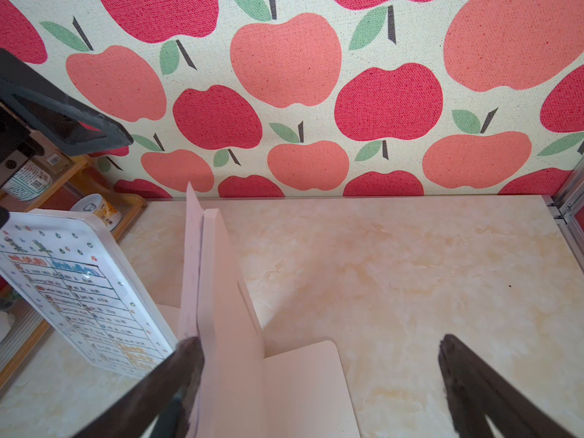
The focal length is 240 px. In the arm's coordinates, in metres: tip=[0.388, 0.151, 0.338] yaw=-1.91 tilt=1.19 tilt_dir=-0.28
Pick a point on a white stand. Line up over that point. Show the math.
White stand: pixel (295, 380)
Where the gripper would land: (355, 418)
Offset right in the picture ≈ -0.086 m
Offset up in the picture ≈ 0.042 m
Picture right, in the arm's axes = (cos(yaw), sin(yaw)) = (cos(-1.91), sin(-1.91)) = (-0.333, -0.943)
Picture up, in the arm's axes = (-sin(yaw), cos(yaw)) = (0.943, -0.333)
Move = offset right × picture right + offset up × picture up = -0.086 × (-0.333, -0.943) + 0.042 × (0.943, -0.333) = (0.068, 0.067) m
Goal = tip + move = (0.388, 0.151) + (0.068, 0.067) = (0.456, 0.218) m
Distance to move = √(0.068² + 0.067²) = 0.095 m
Already lined up (within 0.02 m)? 0.095 ≥ 0.02, so no
